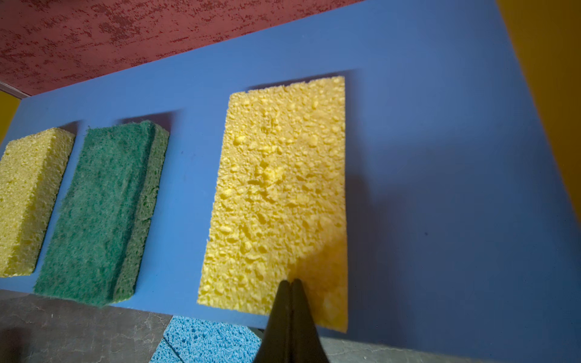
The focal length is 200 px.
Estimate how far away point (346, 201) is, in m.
0.113
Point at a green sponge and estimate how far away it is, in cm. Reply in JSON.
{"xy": [89, 270], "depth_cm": 12.9}
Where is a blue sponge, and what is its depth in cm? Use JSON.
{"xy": [202, 341], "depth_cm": 24.5}
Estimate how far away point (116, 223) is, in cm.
13.2
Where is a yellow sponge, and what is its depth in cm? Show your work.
Position in the image: (279, 223)
Edge pixels: (213, 204), (344, 204)
Size in the image = 344 - 213 = 131 px
Actual size ≈ 7.2 cm
Depth = focal length · actual size / size in the image = 200 · 7.2 / 131 = 11.0 cm
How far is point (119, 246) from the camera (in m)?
0.127
